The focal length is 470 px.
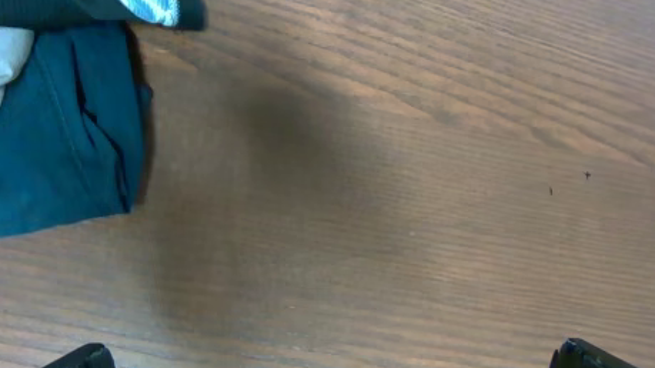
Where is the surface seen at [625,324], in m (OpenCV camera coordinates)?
(0.209, 0.098, 0.315)

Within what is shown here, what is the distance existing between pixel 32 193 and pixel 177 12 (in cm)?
12.6

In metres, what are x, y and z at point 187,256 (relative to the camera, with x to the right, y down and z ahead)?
(-0.078, 0.040, 0.258)

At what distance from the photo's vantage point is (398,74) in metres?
0.33

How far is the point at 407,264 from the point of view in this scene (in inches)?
11.36

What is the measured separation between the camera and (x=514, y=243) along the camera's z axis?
1.024 feet

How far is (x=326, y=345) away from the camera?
26.2 cm

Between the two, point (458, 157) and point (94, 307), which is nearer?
point (94, 307)

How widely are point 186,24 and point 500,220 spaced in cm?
24.1

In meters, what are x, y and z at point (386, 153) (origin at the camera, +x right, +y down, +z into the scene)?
(0.039, -0.020, 0.308)

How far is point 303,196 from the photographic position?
0.28m

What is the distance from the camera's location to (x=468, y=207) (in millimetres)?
311

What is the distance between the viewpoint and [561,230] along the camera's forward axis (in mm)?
324

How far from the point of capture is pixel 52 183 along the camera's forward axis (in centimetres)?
21.8

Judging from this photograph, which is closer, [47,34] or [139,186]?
[47,34]

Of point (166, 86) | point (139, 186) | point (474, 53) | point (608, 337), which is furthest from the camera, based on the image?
point (474, 53)

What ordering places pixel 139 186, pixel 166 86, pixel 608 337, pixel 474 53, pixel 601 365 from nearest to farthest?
pixel 601 365 → pixel 139 186 → pixel 166 86 → pixel 608 337 → pixel 474 53

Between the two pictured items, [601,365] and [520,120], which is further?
[520,120]

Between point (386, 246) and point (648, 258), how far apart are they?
208mm

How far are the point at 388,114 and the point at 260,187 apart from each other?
10.3 centimetres

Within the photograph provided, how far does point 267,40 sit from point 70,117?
13.5 cm

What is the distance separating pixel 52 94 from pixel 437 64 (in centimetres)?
24.6

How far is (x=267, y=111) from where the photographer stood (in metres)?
0.30
